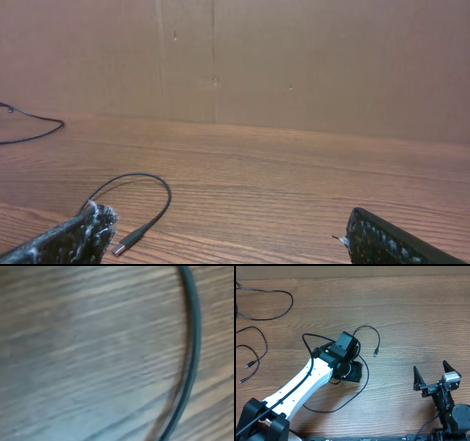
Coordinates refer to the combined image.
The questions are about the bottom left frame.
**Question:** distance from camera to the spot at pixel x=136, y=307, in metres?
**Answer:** 0.166 metres.

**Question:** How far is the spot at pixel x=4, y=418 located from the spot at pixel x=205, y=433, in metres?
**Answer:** 0.111 metres.

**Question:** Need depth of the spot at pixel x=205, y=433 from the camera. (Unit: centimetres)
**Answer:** 19.7 centimetres.

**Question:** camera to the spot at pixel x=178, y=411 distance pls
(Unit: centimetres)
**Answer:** 18.6 centimetres.

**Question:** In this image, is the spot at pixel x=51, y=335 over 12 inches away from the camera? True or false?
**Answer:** False.

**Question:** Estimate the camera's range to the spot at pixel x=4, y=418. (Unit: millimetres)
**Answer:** 166 millimetres.

